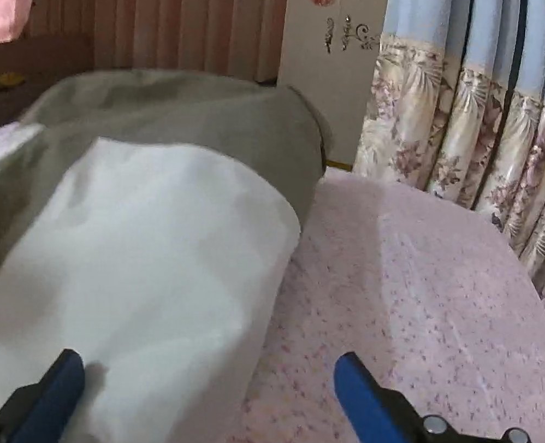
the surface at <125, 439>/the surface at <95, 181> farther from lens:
the surface at <95, 181>
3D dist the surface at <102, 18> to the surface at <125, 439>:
405.7 cm
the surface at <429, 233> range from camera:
39.4 cm
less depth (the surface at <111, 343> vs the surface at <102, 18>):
the surface at <111, 343>
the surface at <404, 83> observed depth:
47.8 cm
